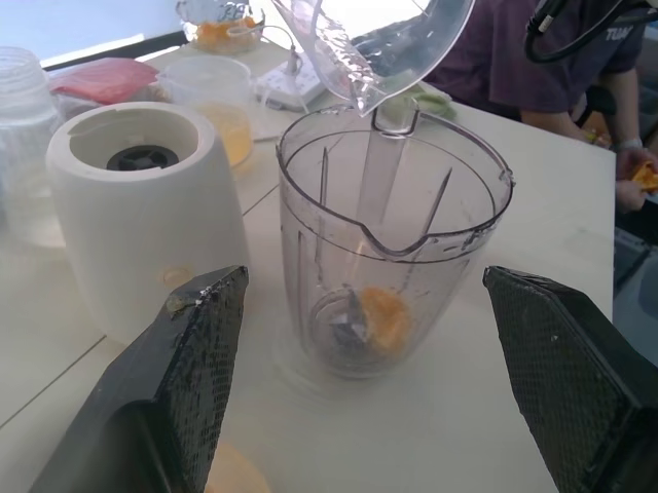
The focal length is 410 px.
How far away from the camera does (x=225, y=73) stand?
0.465 metres

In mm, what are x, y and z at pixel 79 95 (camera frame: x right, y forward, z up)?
(-300, 486, 186)

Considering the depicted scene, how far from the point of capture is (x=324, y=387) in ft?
1.021

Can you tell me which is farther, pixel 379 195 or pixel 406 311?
pixel 379 195

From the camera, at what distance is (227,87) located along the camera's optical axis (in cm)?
45.0

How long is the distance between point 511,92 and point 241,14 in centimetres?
57.5

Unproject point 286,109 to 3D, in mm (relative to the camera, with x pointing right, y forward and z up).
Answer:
(-62, 615, 211)

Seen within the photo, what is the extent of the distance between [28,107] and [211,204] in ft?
0.679

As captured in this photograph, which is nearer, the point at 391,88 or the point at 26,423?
the point at 391,88

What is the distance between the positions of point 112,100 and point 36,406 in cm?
37.0

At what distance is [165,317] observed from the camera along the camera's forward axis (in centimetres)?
7.0

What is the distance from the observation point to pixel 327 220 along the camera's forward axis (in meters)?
0.183

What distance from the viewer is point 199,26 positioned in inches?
28.58

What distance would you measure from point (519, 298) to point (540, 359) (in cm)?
1.3

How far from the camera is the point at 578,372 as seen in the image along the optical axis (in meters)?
0.065

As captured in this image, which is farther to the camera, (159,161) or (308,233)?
(159,161)

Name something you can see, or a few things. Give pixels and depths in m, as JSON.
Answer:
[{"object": "orange segment", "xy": [380, 319], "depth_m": 0.242}]

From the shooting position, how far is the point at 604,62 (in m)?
0.858
